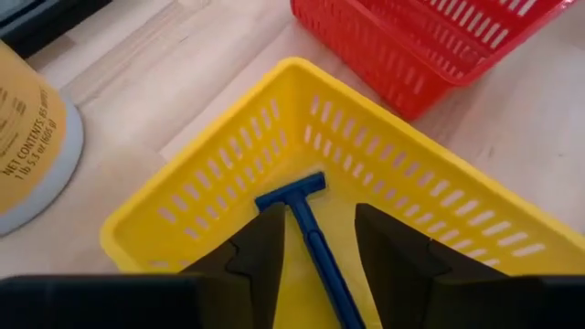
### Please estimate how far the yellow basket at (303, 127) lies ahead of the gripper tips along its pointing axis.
6.8 centimeters

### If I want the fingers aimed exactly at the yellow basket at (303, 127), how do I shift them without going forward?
0.5 centimeters left / 2.0 centimeters up

